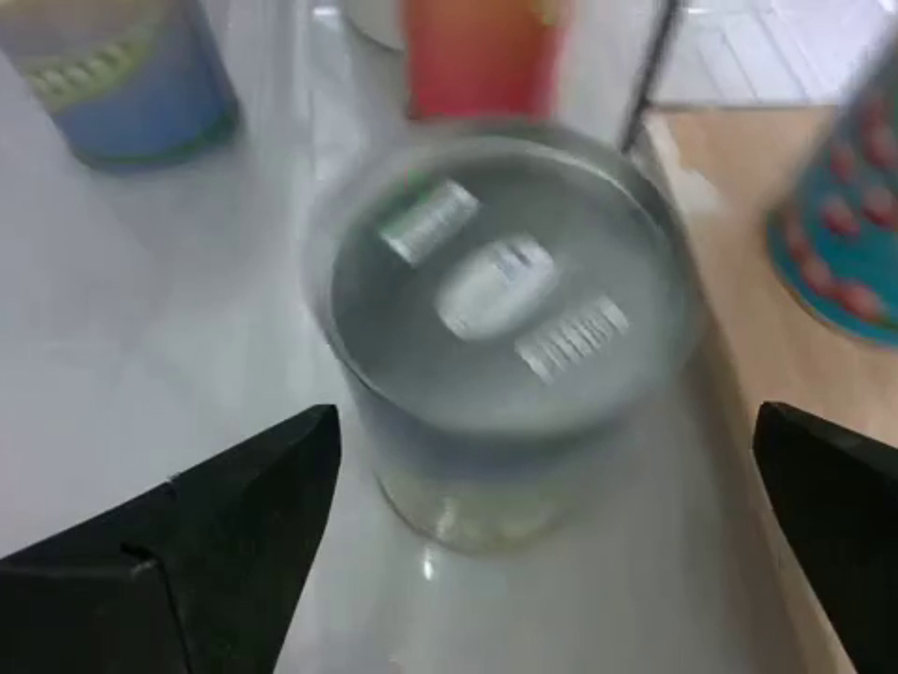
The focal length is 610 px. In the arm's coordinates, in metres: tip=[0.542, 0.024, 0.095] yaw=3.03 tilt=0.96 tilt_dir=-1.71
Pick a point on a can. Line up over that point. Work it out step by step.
Can: pixel (507, 321)
Where the gripper would land: (561, 440)
Gap right in the picture ≈ -0.010 m
Gap up in the picture ≈ 0.018 m
Picture right, in the arm's axes = (cos(yaw), sin(yaw)) = (cos(3.03), sin(3.03)) = (-0.994, 0.111)
Picture up, in the arm's axes = (-sin(yaw), cos(yaw)) = (-0.111, -0.994)
Move = gap right × picture right + gap up × picture up = -0.010 × (-0.994, 0.111) + 0.018 × (-0.111, -0.994) = (0.008, -0.019) m
New position = tip + move = (0.542, 0.024) + (0.008, -0.019) = (0.550, 0.005) m
Length of the move = √(0.008² + (-0.019)²) = 0.021 m
Lined up before moving (within 0.02 m)? 0.021 ≥ 0.02, so no
